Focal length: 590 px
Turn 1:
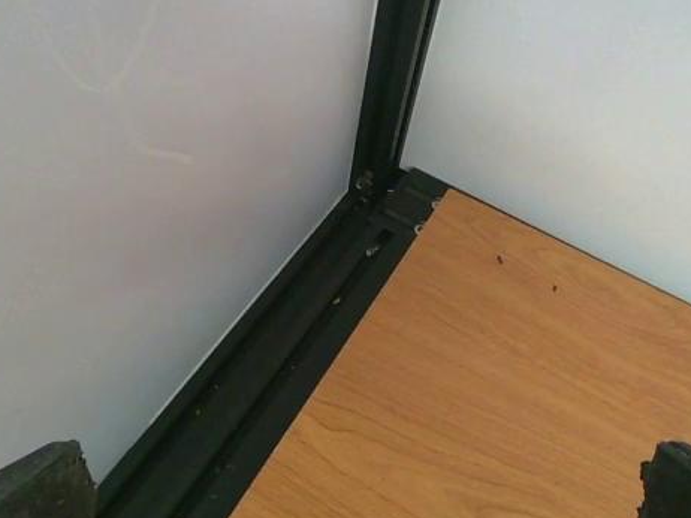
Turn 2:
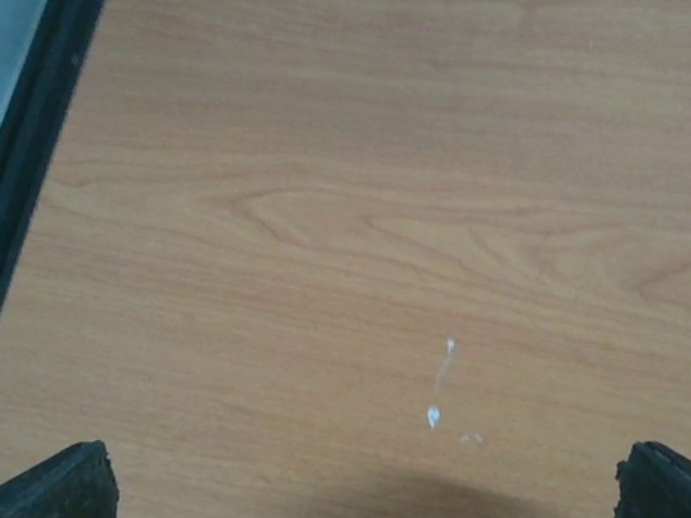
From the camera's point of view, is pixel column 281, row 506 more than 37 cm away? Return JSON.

{"value": false}

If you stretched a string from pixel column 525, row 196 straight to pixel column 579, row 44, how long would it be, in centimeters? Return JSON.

{"value_cm": 9.4}

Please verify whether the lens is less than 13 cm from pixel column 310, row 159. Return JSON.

{"value": false}

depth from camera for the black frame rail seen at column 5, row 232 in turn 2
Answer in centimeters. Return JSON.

{"value_cm": 33.1}

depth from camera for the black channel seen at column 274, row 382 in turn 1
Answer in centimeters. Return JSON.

{"value_cm": 34.6}

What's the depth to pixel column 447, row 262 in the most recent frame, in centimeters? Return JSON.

{"value_cm": 28.8}

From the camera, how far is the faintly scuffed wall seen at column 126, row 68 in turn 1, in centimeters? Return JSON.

{"value_cm": 19.1}

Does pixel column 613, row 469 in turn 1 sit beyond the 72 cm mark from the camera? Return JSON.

{"value": false}

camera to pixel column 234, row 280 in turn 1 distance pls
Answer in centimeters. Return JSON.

{"value_cm": 35.7}

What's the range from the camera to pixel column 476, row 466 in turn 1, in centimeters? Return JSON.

{"value_cm": 30.9}

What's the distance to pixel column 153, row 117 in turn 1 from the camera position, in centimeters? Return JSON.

{"value_cm": 21.5}

